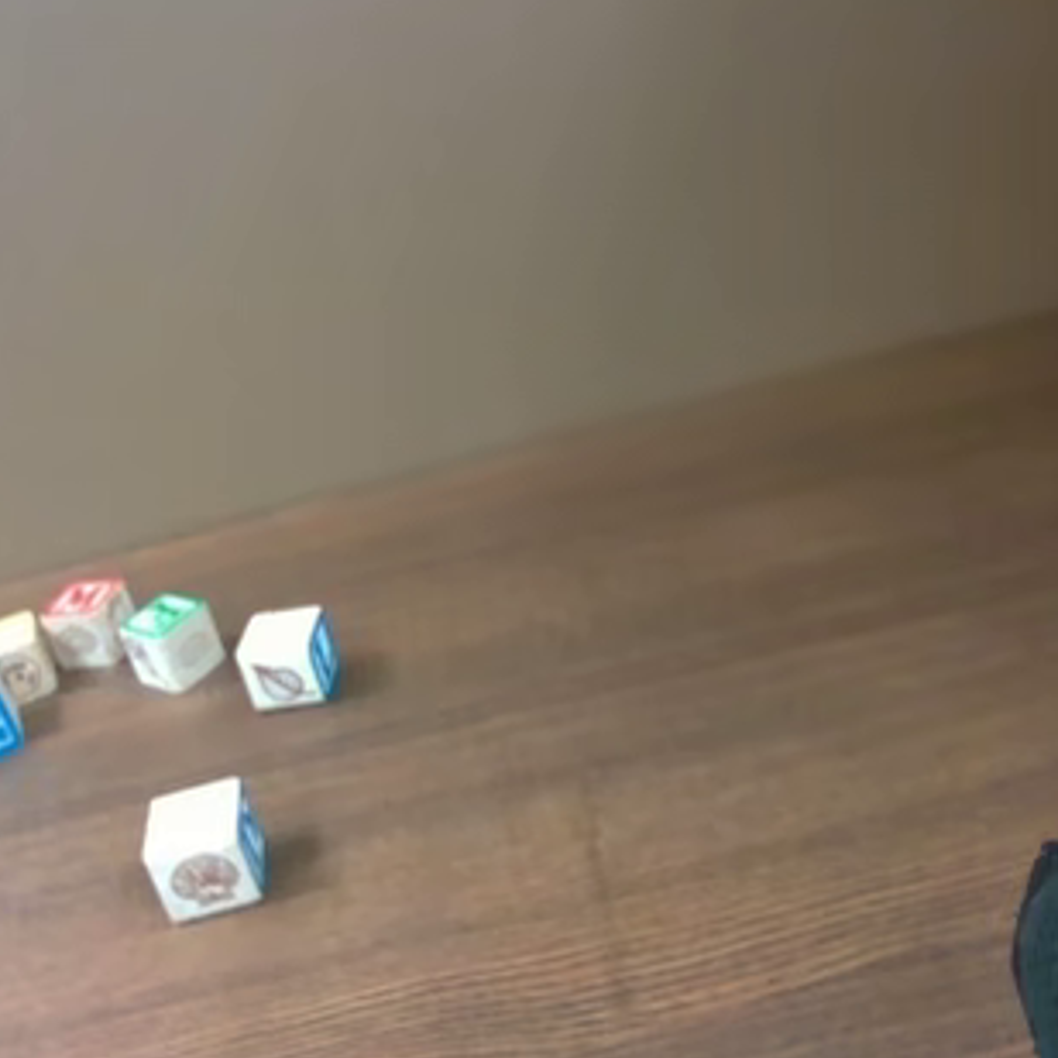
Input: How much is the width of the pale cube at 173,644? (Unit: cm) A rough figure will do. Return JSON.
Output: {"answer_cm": 4}
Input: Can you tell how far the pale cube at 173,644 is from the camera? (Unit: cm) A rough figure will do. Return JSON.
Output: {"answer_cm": 49}
